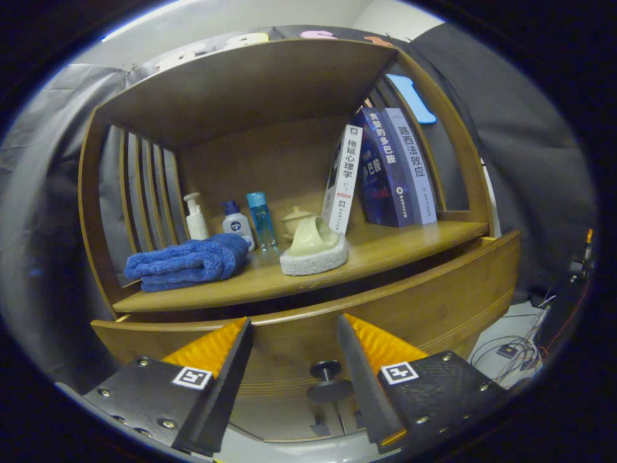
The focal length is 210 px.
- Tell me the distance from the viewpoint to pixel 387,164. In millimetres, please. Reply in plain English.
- The distance from the camera to pixel 387,164 is 339 mm.
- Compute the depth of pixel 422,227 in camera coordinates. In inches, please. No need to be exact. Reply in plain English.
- From the lens, pixel 422,227 is about 12 in away.
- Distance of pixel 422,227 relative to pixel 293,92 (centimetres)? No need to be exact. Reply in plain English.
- The segment joining pixel 293,92 and pixel 422,227 has a length of 41 cm.
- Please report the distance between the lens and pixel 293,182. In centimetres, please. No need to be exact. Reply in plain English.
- The camera is separated from pixel 293,182 by 53 cm.
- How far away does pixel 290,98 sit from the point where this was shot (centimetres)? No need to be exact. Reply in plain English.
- The camera sees pixel 290,98 at a depth of 39 cm.
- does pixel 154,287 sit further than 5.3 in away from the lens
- yes
